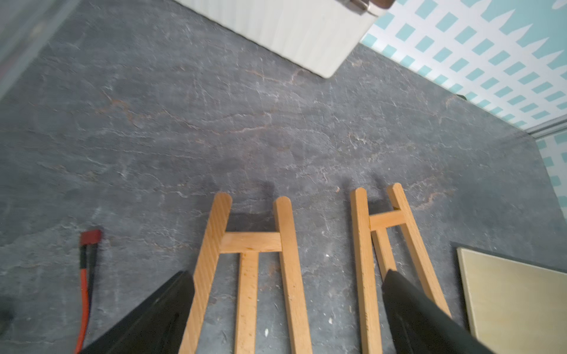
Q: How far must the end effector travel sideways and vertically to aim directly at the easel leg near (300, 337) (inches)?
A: right by 0.5; down by 5.3
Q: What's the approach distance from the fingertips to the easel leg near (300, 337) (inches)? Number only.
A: 1.6
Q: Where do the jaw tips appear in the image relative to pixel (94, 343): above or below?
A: above
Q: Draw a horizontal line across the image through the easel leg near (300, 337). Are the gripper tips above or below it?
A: above
